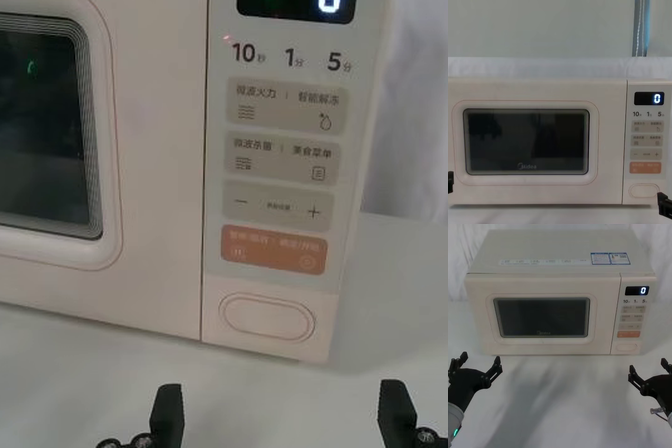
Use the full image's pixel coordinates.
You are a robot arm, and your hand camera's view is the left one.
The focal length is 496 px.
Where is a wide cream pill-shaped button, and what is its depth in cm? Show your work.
Position in the image: (267, 316)
Edges: (219, 308), (313, 325)
Apparent size = √((313 − 219)² + (325 − 308)²) = 96 px
Actual size ≈ 5.8 cm
Distance = focal length × actual size ÷ apparent size = 496 × 5.8 ÷ 96 = 30.0 cm
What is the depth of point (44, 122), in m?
0.273
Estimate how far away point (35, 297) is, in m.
0.328
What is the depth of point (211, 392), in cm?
29.4
